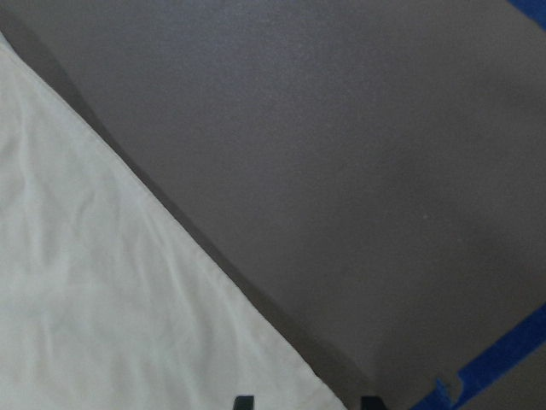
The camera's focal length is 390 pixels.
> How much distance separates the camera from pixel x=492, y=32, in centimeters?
16.0
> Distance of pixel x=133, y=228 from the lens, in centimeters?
19.3
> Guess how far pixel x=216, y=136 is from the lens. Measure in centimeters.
18.8
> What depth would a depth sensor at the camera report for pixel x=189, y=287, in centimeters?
18.2
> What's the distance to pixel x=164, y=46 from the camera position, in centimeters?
20.0
